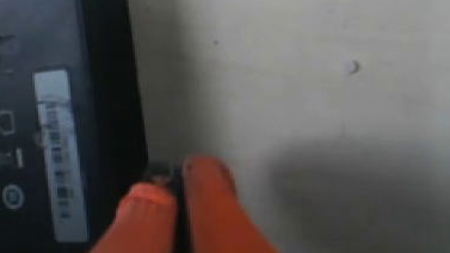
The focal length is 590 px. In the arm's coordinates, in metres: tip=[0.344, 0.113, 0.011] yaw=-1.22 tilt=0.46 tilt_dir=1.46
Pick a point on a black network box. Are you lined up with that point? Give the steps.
Black network box: at (26, 71)
Going straight down, the gripper lands at: (228, 159)
Gap right in the image ≈ -0.042 m
Gap up in the image ≈ 0.022 m
Image right, in the arm's axes = (cos(yaw), sin(yaw)) = (cos(-1.22), sin(-1.22)) = (0.344, -0.939)
Image up, in the arm's axes = (-sin(yaw), cos(yaw)) = (0.939, 0.344)
Move = gap right × image right + gap up × image up = -0.042 × (0.344, -0.939) + 0.022 × (0.939, 0.344) = (0.006, 0.047) m
Target = tip + move = (0.344, 0.113) + (0.006, 0.047) = (0.350, 0.160) m
Distance to move = √(0.006² + 0.047²) = 0.047 m
Lined up (within 0.02 m)? 0.047 ≥ 0.02, so no
